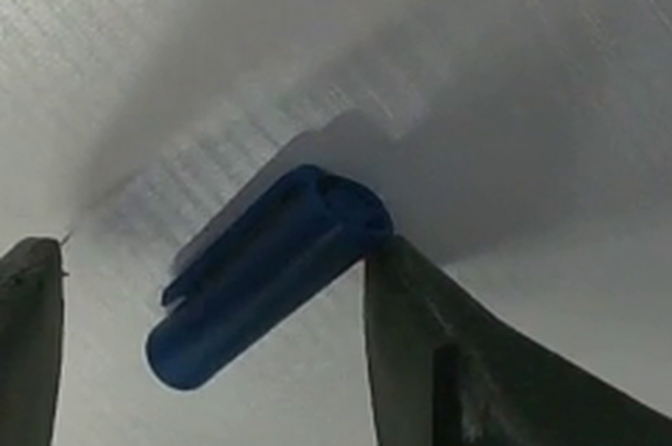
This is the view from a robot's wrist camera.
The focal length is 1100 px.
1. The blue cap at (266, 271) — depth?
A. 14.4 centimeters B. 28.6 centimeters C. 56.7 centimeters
A.
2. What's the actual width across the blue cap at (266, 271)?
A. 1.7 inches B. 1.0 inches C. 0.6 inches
C.
